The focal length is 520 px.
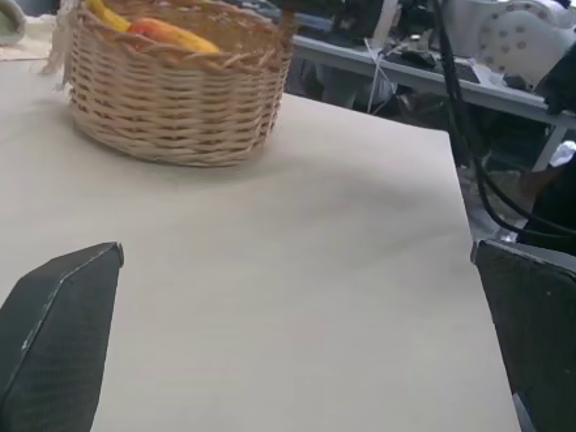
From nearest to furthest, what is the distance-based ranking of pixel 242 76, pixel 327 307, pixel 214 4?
pixel 327 307, pixel 242 76, pixel 214 4

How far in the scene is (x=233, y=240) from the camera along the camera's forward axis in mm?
343

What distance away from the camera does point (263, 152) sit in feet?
1.60

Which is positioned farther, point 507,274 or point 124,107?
point 124,107

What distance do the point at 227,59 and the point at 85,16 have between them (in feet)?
0.39

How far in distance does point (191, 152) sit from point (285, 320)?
184 mm

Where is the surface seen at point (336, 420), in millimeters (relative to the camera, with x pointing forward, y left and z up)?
(236, -22, -93)

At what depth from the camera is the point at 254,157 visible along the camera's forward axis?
18.50 inches

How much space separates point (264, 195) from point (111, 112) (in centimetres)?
13.7

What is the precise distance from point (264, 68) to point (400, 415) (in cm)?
27.7

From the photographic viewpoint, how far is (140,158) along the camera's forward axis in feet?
1.33

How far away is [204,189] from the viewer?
39.1 centimetres

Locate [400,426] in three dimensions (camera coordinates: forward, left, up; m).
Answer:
(0.244, -0.052, -0.099)

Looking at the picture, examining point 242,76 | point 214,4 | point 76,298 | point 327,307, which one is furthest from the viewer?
point 214,4

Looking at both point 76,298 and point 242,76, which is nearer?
point 76,298

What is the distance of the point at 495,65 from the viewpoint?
0.42 metres

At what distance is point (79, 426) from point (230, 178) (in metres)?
0.35

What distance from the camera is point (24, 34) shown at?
610 mm

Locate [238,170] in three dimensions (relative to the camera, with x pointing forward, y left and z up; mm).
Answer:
(436, 42, 39)

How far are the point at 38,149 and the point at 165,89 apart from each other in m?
0.11

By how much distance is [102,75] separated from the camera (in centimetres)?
38.8

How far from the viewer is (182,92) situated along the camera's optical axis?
1.265 ft
